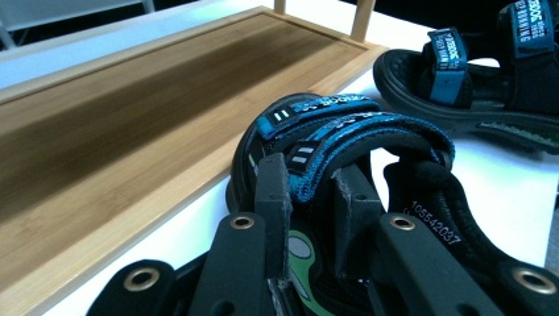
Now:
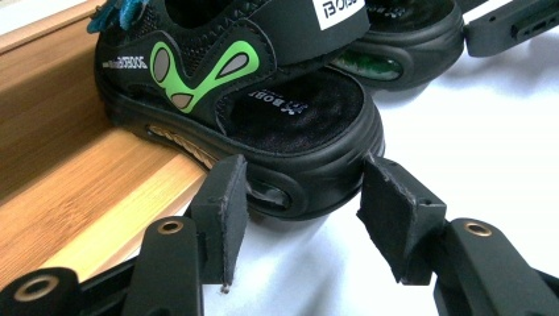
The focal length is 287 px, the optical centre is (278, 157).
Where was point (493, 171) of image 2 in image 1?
hidden
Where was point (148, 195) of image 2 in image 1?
[173, 188]
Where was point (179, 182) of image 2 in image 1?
[196, 181]
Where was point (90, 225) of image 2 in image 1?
[131, 206]
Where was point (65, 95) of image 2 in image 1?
[110, 117]
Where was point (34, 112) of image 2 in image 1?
[88, 127]
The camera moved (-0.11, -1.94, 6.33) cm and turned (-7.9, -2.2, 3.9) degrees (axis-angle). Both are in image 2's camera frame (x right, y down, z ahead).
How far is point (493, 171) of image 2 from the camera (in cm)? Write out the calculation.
Same point in image 1: hidden, so can't triangulate
Depth ≈ 14.7 cm
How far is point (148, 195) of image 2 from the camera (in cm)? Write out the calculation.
Same point in image 1: (173, 188)
Lens distortion: small
Corrected for the turn = (173, 188) rotated by (7.9, 2.2, -3.9) degrees = (187, 155)
Shift in y = 155 − 195 = -40 px
Pixels from centre = 155 − 157 = -2 px
Depth = (focal length × move down − pixels from centre × move ahead) / shift = (287 × (-1.94) − (-2) × 6.33) / (-40) = (-556.78 − (-12.66)) / (-40) = -544.12 / (-40) = 13.6 cm
